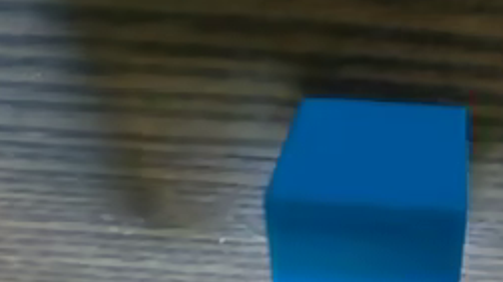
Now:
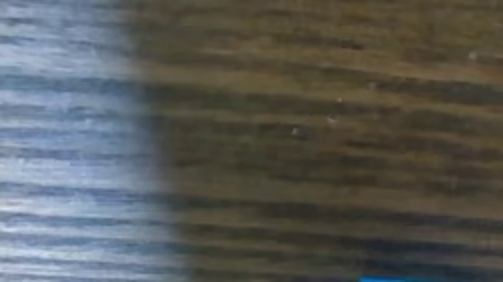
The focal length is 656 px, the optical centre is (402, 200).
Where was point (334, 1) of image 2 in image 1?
out of view
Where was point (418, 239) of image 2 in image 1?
[354, 52]
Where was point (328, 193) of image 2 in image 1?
[262, 2]
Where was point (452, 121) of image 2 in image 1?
out of view
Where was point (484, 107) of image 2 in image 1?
out of view
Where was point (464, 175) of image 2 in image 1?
out of view
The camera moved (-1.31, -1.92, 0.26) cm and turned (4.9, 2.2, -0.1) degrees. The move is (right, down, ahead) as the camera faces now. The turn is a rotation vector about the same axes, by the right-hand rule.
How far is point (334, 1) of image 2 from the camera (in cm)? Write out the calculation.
Same point in image 1: out of view, so can't triangulate
Estimated depth ≈ 7.8 cm
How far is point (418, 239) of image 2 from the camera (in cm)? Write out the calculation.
Same point in image 1: (354, 52)
Lens distortion: small
Corrected for the turn = (354, 52) rotated by (-4.9, -2.2, 0.1) degrees = (330, 109)
Parallax in y = 109 - 239 = -130 px
Pixels from centre = 109 - 200 = -91 px
Depth = (focal length · move down - pixels from centre · move ahead) / parallax = (656 · (-1.92) - (-91) · 0.26) / (-130) = (-1259.52 - (-23.66)) / (-130) = -1235.86 / (-130) = 9.5 cm
